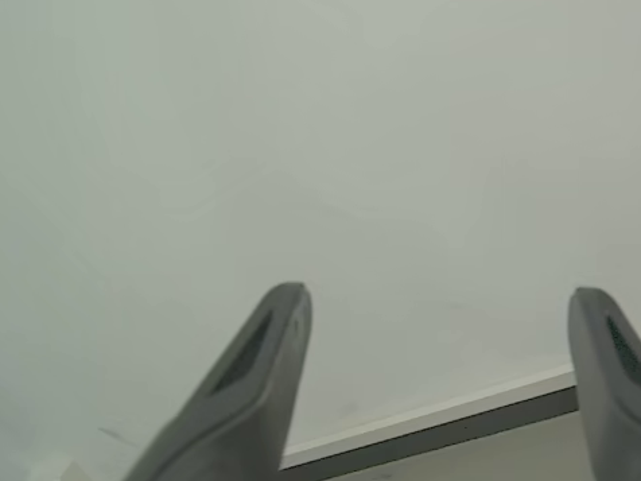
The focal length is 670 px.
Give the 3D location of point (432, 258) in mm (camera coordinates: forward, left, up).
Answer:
(705, -119, -19)

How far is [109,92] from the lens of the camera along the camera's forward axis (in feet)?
2.34

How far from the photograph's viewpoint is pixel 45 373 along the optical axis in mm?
948

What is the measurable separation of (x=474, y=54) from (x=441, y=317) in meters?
0.30

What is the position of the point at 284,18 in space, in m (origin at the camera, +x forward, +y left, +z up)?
(0.625, 0.032, 0.203)

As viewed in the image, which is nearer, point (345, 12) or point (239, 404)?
point (239, 404)

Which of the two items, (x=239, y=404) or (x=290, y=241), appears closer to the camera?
(x=239, y=404)

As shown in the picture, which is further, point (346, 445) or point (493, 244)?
point (346, 445)

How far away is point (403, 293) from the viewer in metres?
0.74

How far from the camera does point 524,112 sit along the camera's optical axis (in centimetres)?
60.2

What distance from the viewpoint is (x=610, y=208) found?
0.62 m

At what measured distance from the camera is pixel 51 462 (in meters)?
1.04

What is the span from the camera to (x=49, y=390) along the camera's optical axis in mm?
963

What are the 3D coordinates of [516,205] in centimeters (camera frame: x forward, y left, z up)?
(64.9, -19.6, 3.6)

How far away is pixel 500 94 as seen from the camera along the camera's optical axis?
1.974 feet

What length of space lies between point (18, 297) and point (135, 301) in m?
0.15

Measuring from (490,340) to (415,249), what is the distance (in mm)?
145

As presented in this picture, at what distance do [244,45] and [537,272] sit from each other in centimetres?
37.3

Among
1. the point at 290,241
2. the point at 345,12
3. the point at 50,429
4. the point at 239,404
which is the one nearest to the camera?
the point at 239,404

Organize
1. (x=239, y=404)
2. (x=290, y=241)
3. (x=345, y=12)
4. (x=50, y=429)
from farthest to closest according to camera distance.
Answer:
(x=50, y=429)
(x=290, y=241)
(x=345, y=12)
(x=239, y=404)

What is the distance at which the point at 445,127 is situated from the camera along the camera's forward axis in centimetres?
63.1

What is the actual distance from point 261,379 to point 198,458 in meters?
0.01

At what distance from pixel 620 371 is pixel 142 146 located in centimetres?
69.7
